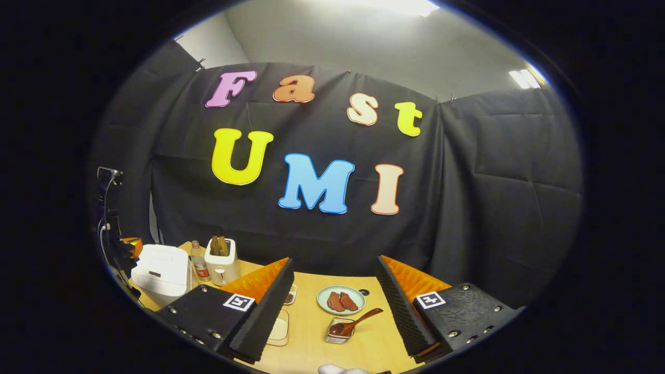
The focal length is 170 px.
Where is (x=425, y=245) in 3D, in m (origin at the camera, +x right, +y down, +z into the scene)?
(0.541, 0.371, 0.826)

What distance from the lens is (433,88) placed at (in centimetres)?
99.7

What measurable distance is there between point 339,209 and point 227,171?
23.94 inches

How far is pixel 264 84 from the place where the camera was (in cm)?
71.1

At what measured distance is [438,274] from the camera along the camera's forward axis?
0.670 m

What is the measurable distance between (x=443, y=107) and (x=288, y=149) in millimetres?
1153

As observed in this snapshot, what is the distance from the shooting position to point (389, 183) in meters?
0.863

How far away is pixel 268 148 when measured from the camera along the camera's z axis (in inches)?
29.45

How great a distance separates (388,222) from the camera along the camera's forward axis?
869mm

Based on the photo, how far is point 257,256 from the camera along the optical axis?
0.765 metres

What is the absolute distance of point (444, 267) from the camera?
2.166 feet

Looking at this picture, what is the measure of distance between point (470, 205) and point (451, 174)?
0.842ft

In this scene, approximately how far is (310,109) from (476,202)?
1.022 metres

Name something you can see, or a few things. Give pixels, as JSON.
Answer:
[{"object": "small clear holder", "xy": [336, 332]}, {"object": "small bottle", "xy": [197, 259]}, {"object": "wooden table", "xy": [311, 343]}, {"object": "cooker", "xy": [158, 269]}]

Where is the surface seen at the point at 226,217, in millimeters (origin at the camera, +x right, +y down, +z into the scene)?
(-554, 162, 727)
